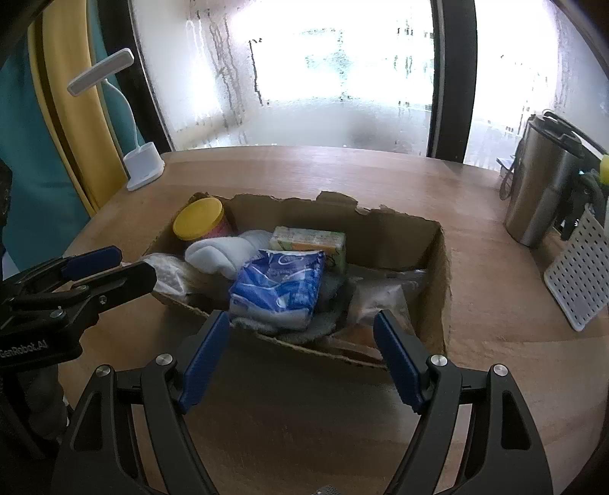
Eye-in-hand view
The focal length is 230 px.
The estimated depth of the yellow-lidded jar near <198, 224> from the camera is 20.7 cm.
In this image, the depth of the green-orange carton near <310, 240> is roughly 19.7 cm.
Between the white rolled cloth near <225, 253> and the blue tissue pack near <279, 284>, the one more in the foreground is the blue tissue pack.
As the crow flies, the green-orange carton near <310, 240> to the yellow-lidded jar near <198, 224> is 10.7 cm.
Out of the spot at <144, 171> and the torn cardboard box near <400, 237>, closest to the camera is the torn cardboard box near <400, 237>.
The estimated depth of the white desk lamp near <142, 167> from the camera is 44.4 cm.
